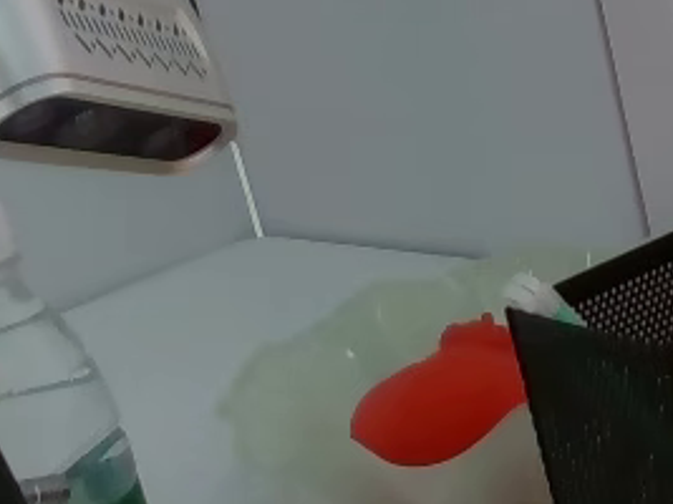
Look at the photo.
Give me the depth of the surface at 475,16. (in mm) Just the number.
833
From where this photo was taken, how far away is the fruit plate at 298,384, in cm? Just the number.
64.1
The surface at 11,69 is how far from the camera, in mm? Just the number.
321
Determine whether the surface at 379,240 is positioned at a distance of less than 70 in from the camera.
Yep
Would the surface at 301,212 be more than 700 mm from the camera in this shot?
Yep
